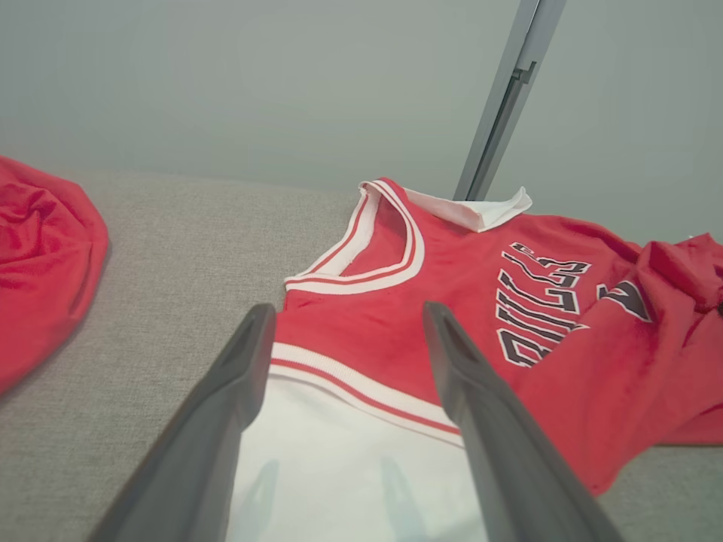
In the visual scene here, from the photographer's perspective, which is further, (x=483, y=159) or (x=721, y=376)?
(x=483, y=159)

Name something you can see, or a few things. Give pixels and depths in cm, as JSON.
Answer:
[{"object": "sleeve", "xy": [351, 346], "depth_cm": 19.7}]

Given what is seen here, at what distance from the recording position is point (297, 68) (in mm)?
562

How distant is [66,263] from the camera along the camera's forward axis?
0.202m

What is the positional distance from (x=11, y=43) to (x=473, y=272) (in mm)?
663

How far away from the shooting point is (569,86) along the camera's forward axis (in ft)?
2.122

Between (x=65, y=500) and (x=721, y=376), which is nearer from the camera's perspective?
(x=65, y=500)

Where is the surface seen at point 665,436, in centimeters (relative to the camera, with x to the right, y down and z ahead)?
(16.0, 8.7, 18.5)

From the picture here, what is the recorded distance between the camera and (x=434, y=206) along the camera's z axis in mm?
344

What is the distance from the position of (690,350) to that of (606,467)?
0.447 feet

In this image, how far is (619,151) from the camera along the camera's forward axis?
726mm

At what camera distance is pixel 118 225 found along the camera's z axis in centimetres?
26.6

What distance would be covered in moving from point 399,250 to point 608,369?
0.155 metres

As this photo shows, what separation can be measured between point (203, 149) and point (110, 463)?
22.14 inches

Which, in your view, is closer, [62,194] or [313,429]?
[313,429]

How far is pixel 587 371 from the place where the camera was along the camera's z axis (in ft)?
0.637

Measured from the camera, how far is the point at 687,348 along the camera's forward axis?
23.6 cm

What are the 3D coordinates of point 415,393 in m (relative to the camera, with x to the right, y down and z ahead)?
(0.028, 0.062, 0.185)
